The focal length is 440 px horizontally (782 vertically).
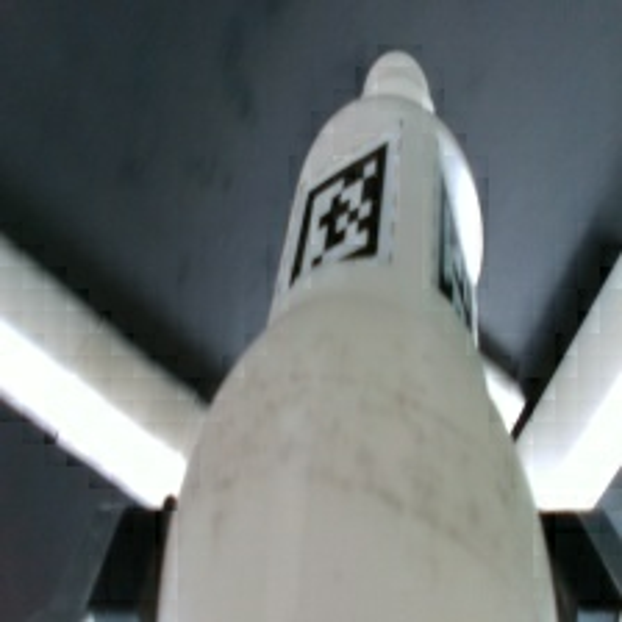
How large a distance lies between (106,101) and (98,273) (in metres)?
0.049

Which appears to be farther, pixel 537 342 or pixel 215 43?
pixel 537 342

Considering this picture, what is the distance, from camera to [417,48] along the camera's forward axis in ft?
0.605

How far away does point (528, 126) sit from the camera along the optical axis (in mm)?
193

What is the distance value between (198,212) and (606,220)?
18.9 centimetres

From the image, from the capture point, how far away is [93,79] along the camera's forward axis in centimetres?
18.7

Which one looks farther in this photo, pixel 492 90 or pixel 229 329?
pixel 229 329

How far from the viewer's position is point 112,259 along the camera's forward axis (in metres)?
0.210

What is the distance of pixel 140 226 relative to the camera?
0.674ft

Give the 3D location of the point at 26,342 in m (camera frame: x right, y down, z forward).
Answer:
(-0.125, 0.009, 0.190)

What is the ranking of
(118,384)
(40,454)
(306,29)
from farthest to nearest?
(40,454), (118,384), (306,29)

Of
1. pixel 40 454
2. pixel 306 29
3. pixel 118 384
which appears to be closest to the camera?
pixel 306 29

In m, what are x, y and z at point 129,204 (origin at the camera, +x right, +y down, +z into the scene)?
(-0.086, -0.026, 0.202)

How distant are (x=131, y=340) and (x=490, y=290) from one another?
178mm

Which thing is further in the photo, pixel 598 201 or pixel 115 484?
pixel 115 484

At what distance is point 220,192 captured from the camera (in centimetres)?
20.1

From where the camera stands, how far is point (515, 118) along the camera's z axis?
192mm

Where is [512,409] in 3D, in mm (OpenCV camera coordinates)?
(97, 29, 216)

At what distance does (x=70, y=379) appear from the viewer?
193 millimetres

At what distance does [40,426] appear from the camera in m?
0.237

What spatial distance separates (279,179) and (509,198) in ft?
0.346

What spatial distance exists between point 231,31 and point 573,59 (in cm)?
14.4

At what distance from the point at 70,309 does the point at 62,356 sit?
0.059ft
